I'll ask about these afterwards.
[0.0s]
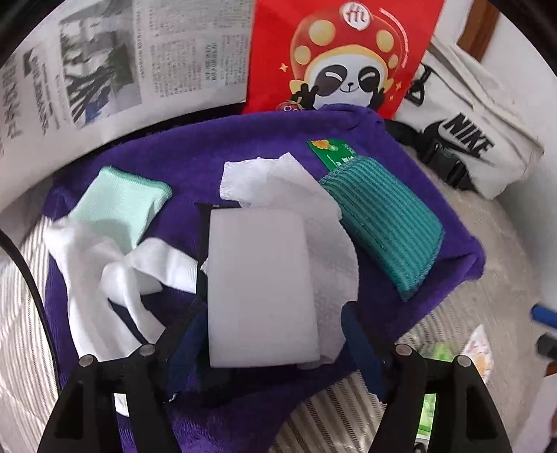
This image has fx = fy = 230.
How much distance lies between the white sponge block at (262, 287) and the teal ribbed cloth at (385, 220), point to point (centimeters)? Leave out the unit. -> 11.5
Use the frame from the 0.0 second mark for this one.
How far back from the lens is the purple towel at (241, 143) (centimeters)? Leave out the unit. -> 20.0
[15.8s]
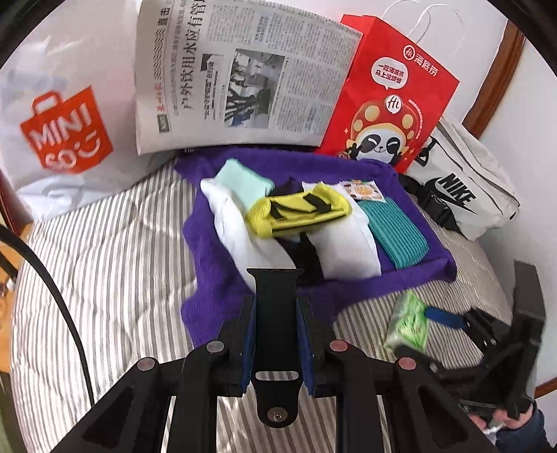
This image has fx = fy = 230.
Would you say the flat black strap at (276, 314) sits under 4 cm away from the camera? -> nope
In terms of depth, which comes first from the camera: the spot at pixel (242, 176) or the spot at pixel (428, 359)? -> spot at pixel (428, 359)
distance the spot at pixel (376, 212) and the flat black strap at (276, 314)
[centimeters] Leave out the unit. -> 24.6
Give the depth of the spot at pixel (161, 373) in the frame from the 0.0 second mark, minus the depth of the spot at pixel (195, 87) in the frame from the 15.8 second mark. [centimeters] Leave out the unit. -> -15.2
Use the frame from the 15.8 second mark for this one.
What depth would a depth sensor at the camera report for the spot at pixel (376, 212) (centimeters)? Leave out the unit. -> 30.1
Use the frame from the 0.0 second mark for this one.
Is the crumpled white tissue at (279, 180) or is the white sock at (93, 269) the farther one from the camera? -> crumpled white tissue
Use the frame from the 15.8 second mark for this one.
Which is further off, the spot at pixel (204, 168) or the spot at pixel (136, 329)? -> spot at pixel (204, 168)
